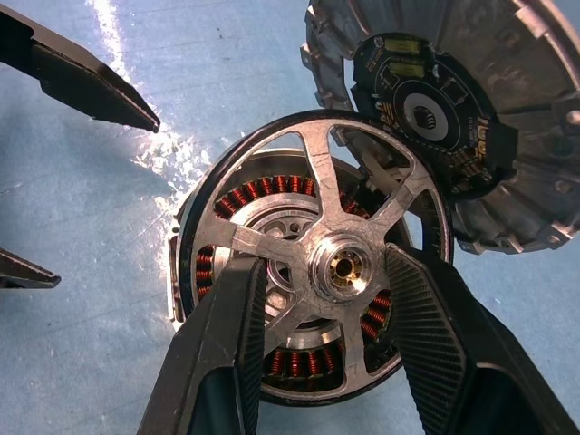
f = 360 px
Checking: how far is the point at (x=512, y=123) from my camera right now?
About 3.2 in.
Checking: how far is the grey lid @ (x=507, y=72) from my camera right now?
About 2.9 in.
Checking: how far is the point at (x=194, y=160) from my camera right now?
About 7.4 in.
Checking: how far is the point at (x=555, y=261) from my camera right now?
About 8.0 in.
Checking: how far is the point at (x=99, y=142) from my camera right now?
About 7.1 in.
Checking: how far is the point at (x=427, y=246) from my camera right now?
About 4.4 in.
